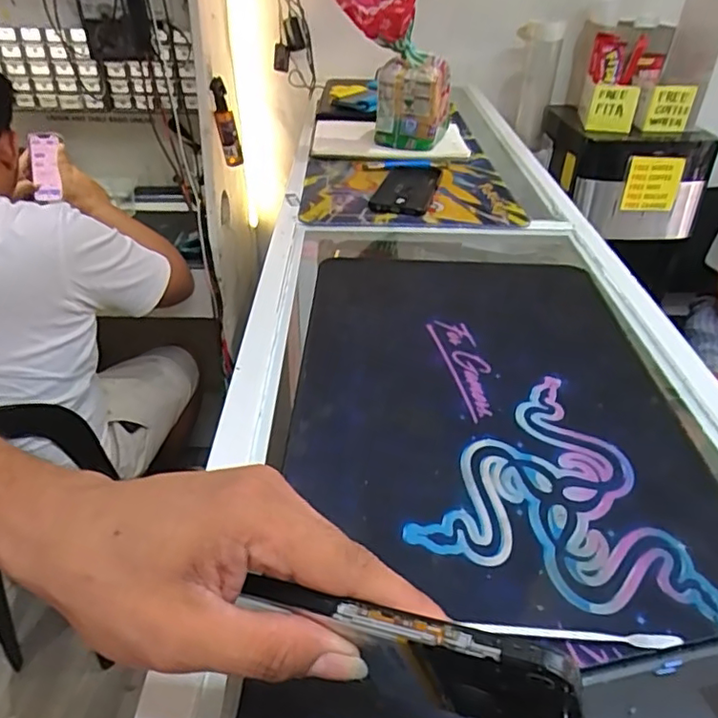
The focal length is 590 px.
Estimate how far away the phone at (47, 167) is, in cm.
126.4
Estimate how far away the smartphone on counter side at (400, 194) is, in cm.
85.5
